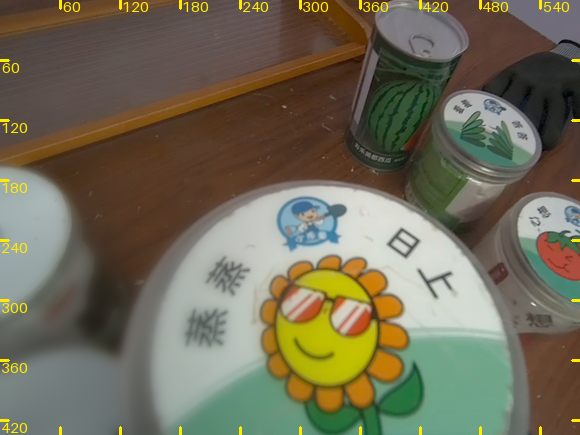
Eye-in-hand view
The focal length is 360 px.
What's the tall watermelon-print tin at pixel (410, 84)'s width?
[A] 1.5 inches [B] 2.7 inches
B
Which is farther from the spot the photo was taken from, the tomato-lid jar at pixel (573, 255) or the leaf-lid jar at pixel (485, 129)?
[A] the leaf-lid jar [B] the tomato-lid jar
A
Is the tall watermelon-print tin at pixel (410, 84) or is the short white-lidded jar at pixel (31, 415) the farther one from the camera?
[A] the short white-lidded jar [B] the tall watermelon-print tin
B
